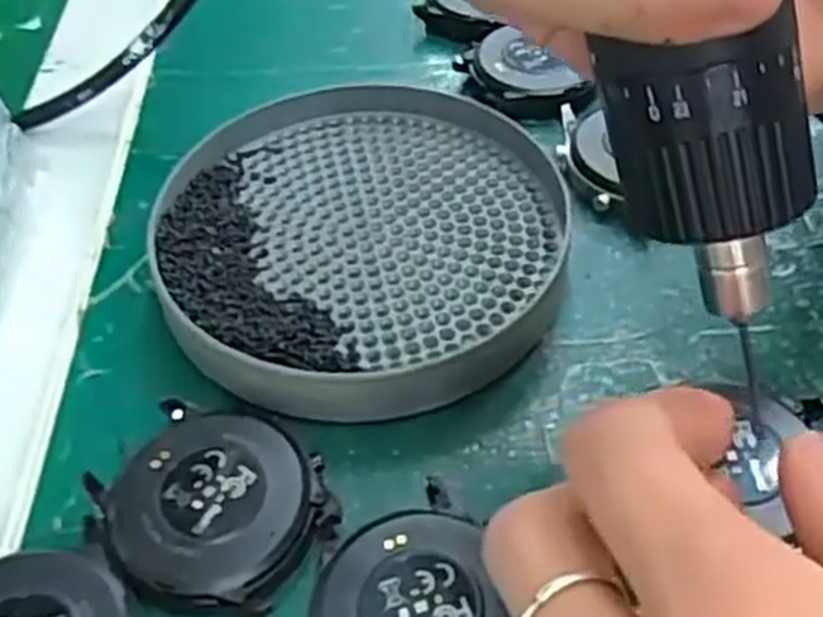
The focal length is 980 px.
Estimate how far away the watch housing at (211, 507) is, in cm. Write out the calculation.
Opposite edges: (85, 521), (340, 521)
Actual span ≈ 5.7 cm
Span in the image = 340 - 85 = 255 px
Distance = focal length × actual span / span in the image = 980 × 5.7 / 255 = 21.9 cm
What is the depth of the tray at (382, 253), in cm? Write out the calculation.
Opposite edges: (145, 248), (569, 248)
Actual span ≈ 12.0 cm
Span in the image = 569 - 145 = 424 px
Distance = focal length × actual span / span in the image = 980 × 12.0 / 424 = 27.7 cm
